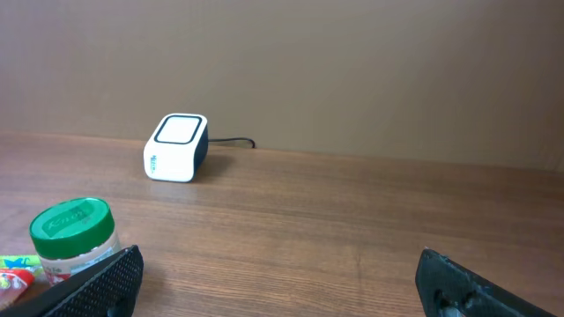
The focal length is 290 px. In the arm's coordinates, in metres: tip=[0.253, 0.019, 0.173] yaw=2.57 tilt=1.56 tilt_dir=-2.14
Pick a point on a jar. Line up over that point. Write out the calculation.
Jar: at (72, 231)
Spot straight below the gripper: below the image
Offset right in the image ≈ -0.183 m
Offset up in the image ≈ 0.129 m
Image right, in the arm's axes = (cos(yaw), sin(yaw)) = (cos(2.57), sin(2.57)) = (-0.841, 0.541)
Image up, in the arm's axes = (-sin(yaw), cos(yaw)) = (-0.541, -0.841)
Move = offset right × image right + offset up × image up = -0.183 × (-0.841, 0.541) + 0.129 × (-0.541, -0.841) = (0.084, -0.207) m
Goal = tip + move = (0.253, 0.019) + (0.084, -0.207) = (0.337, -0.188) m
Length of the move = √(0.084² + (-0.207)²) = 0.223 m
Already lined up (within 0.02 m)? 0.223 ≥ 0.02, so no
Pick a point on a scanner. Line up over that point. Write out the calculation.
Scanner: at (176, 147)
Spot straight below the gripper: below the image
Offset right in the image ≈ -0.173 m
Offset up in the image ≈ 0.373 m
Image right, in the arm's axes = (cos(yaw), sin(yaw)) = (cos(2.57), sin(2.57)) = (-0.841, 0.541)
Image up, in the arm's axes = (-sin(yaw), cos(yaw)) = (-0.541, -0.841)
Move = offset right × image right + offset up × image up = -0.173 × (-0.841, 0.541) + 0.373 × (-0.541, -0.841) = (-0.056, -0.407) m
Goal = tip + move = (0.253, 0.019) + (-0.056, -0.407) = (0.197, -0.388) m
Length of the move = √((-0.056)² + (-0.407)²) = 0.411 m
Already lined up (within 0.02 m)? 0.411 ≥ 0.02, so no
